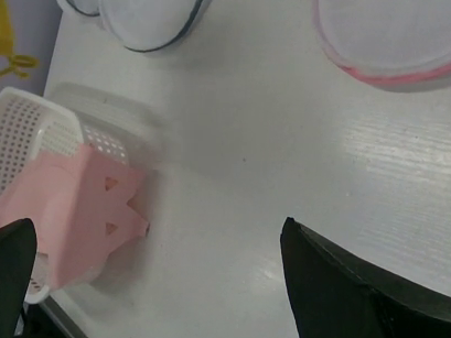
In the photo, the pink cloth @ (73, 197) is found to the left of the gripper.
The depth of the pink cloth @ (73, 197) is 46 centimetres.
